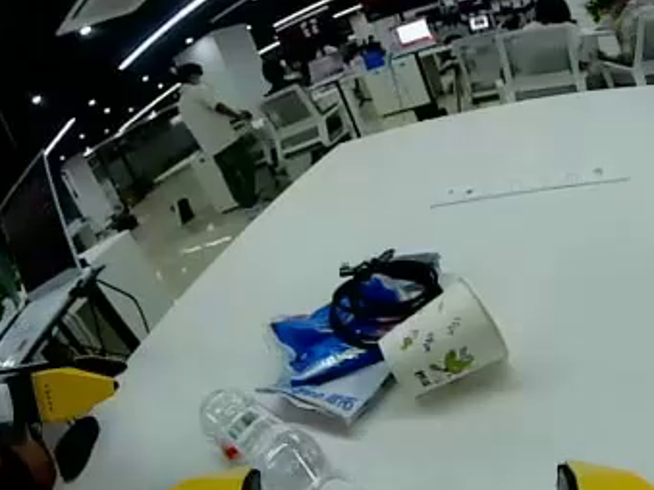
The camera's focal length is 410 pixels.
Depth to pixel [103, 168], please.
5.37 m
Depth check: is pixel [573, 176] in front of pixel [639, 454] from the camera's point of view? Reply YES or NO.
NO
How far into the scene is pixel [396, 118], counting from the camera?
4.71 m
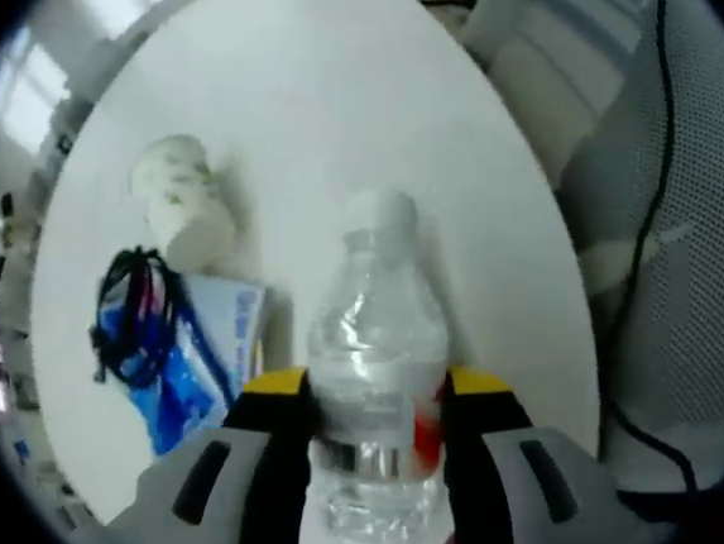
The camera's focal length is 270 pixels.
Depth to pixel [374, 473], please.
0.08 m
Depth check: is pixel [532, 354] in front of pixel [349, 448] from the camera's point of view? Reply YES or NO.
NO
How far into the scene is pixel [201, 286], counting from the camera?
0.16 m
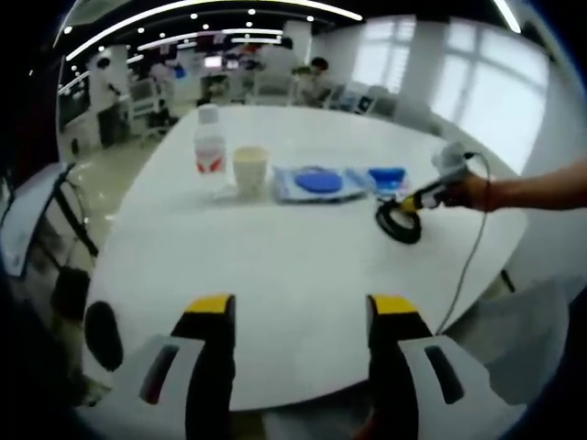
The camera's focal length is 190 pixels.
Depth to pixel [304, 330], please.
0.21 m
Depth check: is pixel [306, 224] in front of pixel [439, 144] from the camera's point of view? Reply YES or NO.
YES
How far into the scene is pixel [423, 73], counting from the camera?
1.90 m
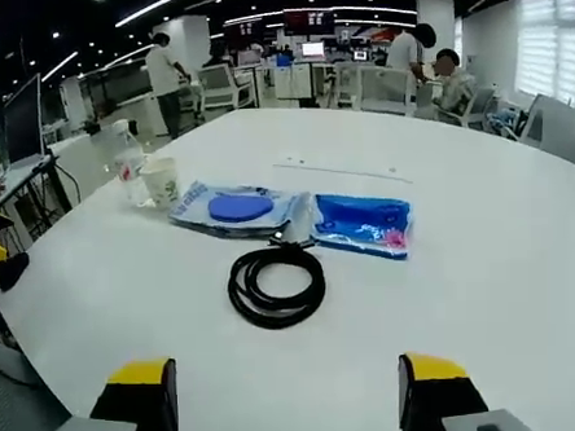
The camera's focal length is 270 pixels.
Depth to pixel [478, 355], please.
0.19 m
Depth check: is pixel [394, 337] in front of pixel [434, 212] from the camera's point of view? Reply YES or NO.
YES
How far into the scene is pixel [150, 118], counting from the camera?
3.78 m
